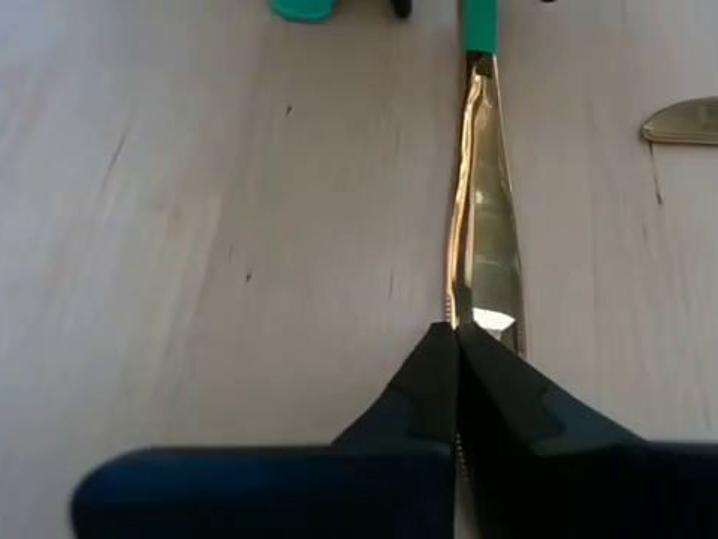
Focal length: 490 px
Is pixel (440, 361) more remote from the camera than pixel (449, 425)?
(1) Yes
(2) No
(1) Yes
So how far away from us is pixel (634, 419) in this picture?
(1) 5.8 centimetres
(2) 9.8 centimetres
(2) 9.8 centimetres
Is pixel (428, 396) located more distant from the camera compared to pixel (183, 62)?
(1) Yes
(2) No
(2) No
